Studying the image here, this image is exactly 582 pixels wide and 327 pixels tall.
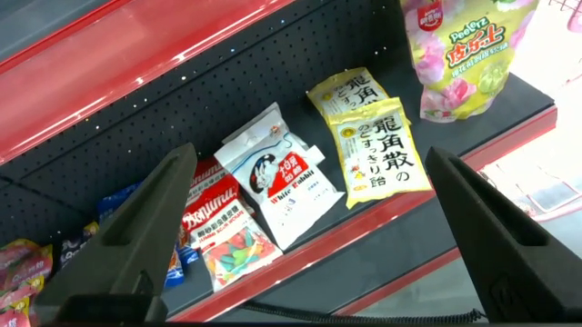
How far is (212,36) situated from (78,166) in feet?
1.756

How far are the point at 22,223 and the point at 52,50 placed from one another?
642 millimetres

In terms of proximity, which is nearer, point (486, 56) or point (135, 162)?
point (486, 56)

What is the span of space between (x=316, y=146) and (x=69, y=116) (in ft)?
1.351

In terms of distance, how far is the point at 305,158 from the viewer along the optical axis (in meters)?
0.524

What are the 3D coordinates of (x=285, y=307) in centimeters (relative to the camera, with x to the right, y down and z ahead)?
(-1.3, 37.6, 83.0)

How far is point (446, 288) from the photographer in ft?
2.772

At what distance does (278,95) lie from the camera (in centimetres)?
62.2

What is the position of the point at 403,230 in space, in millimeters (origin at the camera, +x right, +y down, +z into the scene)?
(315, 166, 840)

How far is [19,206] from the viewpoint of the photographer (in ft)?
1.879

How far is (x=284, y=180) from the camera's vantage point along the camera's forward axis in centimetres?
51.7

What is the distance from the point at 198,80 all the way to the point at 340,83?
281 mm

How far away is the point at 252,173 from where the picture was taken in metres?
0.531

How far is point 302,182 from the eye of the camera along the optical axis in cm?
50.9

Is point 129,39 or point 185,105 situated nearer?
point 129,39

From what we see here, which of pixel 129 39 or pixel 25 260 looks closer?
pixel 129 39

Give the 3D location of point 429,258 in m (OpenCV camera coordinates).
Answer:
(0.366, 0.230, 0.791)

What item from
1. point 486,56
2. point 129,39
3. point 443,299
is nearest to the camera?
point 129,39

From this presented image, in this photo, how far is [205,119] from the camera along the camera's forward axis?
0.594 metres

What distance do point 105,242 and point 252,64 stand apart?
0.513 metres

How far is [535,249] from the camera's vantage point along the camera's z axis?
79 millimetres

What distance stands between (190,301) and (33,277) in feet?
1.190

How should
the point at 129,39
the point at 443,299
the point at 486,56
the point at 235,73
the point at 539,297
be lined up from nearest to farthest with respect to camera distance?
the point at 539,297
the point at 129,39
the point at 486,56
the point at 235,73
the point at 443,299
